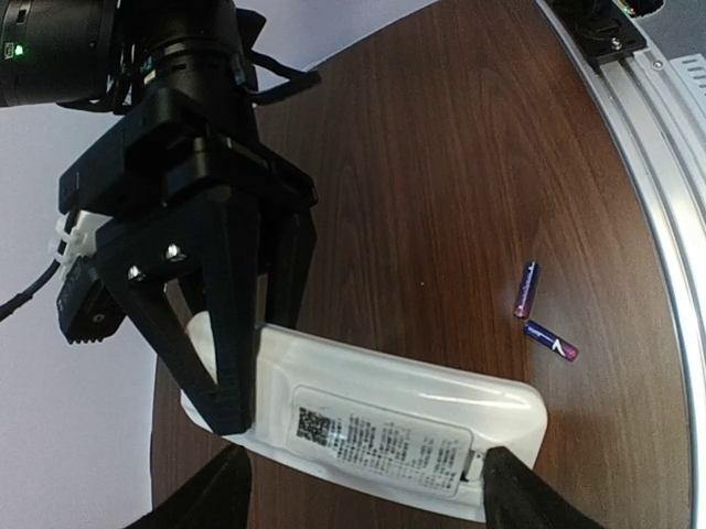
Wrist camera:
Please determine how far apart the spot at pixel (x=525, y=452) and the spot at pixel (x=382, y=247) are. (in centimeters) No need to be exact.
28 centimeters
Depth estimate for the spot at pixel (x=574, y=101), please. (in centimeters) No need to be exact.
28 centimeters
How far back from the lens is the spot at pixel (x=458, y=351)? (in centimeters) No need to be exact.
29 centimeters
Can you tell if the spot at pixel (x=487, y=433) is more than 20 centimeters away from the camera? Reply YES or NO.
NO
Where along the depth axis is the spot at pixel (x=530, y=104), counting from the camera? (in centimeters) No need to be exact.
31 centimeters
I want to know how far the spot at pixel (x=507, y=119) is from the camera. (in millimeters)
319 millimeters
